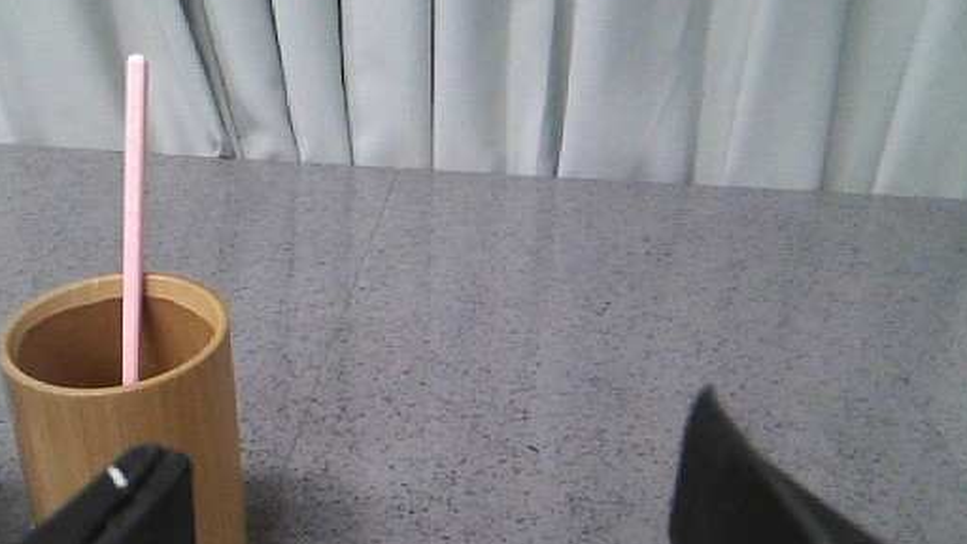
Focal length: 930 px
Question: Please estimate how far the chopstick at column 135, row 214 lies ahead of the gripper tips along its pointing axis. Use centimetres. No need to be exact. Tell me briefly.
Answer: It's 25 cm.

Question: Do we move right or left to line up with the chopstick at column 135, row 214? Tell me briefly.
Answer: For the chopstick at column 135, row 214, it's left.

